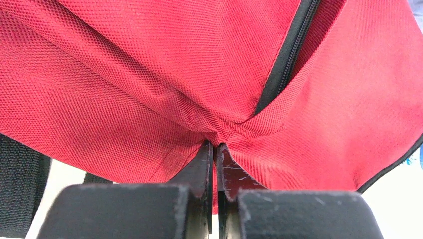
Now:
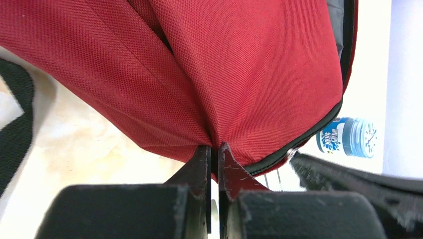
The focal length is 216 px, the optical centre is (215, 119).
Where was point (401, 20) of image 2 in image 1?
out of view
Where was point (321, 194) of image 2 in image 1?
on the gripper
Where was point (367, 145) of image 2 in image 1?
out of view
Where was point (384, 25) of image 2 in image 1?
out of view
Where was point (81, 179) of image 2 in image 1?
hidden
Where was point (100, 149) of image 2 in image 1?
hidden
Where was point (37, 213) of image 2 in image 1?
hidden
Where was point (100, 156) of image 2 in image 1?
hidden
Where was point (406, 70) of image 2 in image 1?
out of view
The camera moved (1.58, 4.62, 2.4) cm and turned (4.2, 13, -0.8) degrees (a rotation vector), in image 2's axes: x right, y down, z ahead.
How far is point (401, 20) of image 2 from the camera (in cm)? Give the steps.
Same point in image 1: out of view, so can't triangulate
Estimated depth ~ 64.3 cm
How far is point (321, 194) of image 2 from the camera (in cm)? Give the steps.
Same point in image 1: it moves with the camera, so can't triangulate
Estimated depth ~ 3.3 cm
